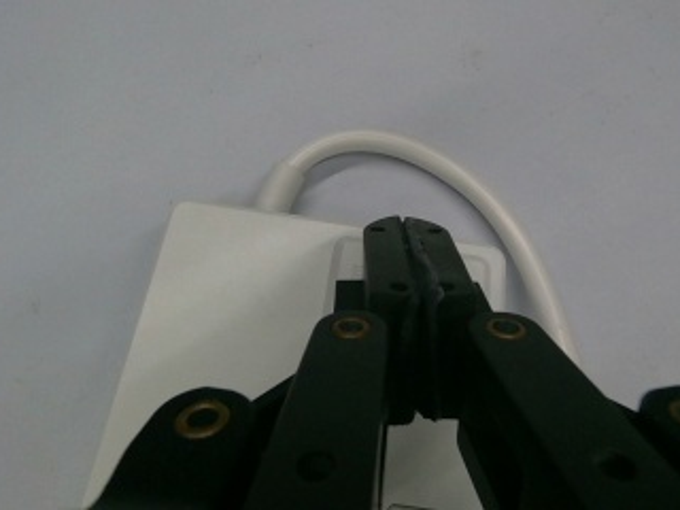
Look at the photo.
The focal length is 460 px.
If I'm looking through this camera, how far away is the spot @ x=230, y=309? about 4.3 inches
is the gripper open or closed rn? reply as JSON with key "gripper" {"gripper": "closed"}
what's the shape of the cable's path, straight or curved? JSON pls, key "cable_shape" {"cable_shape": "curved"}
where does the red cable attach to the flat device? The cable is white, not red, and it attaches at the device's far edge, toward the left.
